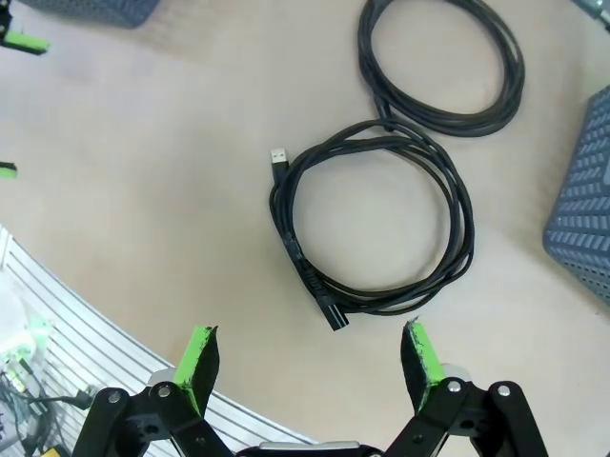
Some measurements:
How far into the scene is pixel [177, 299], counting from the camera?
32.0 centimeters.
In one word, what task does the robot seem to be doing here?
Sorting
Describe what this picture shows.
A gripper with green-tipped black fingers is open over a beige surface with two coiled black cables and grey-blue perforated baskets near the edges.
Straight-line distance, the metal USB plug at [278, 156] to pixel [108, 342]?
43.4 centimeters.
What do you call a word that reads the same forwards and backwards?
A palindrome
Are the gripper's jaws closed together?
No, they're apart.
Can you tell how far the metal USB plug at [278, 156] is from the camera?
29.8 centimeters.
